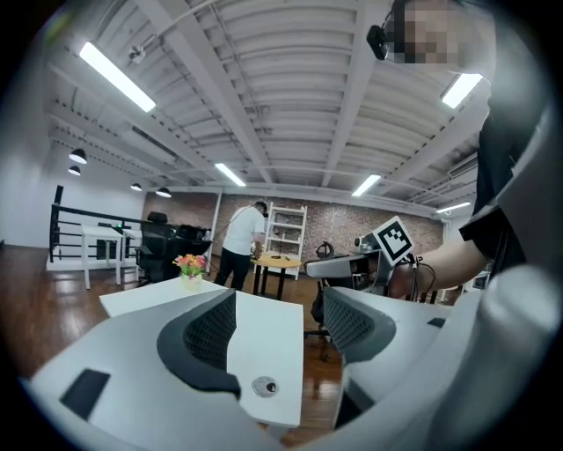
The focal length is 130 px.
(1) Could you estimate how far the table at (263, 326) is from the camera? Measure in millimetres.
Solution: 482 mm.
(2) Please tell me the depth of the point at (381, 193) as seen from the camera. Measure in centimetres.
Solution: 341.5 cm.
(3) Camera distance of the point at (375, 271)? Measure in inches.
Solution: 7.2 in.
